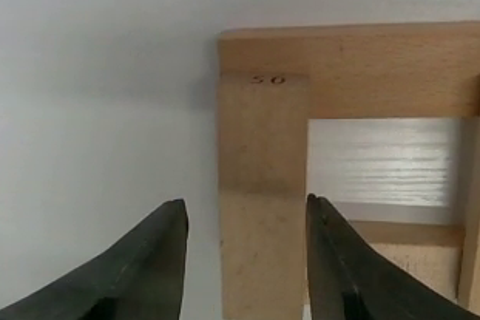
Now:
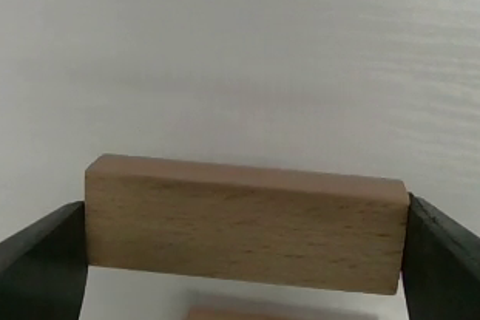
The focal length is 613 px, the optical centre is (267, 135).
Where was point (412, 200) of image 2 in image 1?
on the gripper
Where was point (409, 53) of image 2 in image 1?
out of view
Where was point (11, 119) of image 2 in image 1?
out of view
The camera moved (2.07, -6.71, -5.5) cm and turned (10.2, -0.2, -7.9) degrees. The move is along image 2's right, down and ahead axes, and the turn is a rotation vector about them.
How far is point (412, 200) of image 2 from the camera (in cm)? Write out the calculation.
Match in image 1: it moves with the camera, so can't triangulate
Estimated depth ≈ 14.1 cm
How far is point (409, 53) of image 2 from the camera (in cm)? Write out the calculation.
Match in image 1: out of view, so can't triangulate
Estimated depth ≈ 21.2 cm
